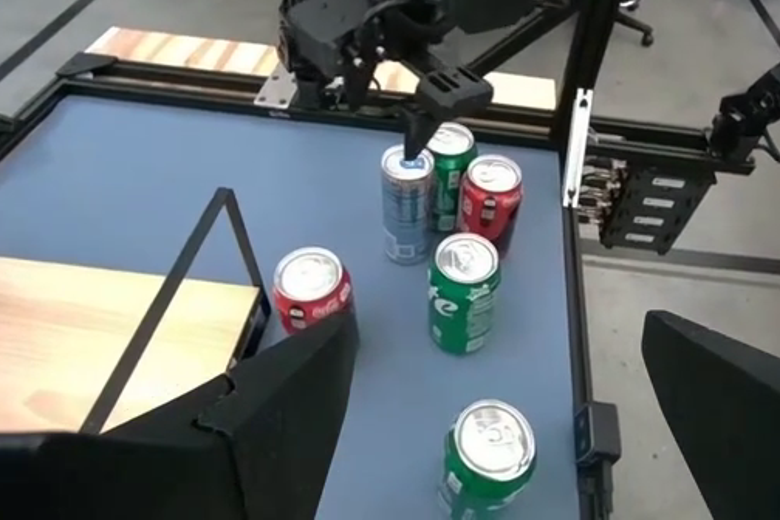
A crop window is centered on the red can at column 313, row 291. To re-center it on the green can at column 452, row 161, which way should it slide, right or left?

Right

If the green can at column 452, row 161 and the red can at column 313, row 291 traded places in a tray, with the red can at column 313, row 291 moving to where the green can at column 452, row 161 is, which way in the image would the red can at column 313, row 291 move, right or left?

Right

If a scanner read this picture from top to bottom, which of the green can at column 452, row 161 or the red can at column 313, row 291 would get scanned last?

The red can

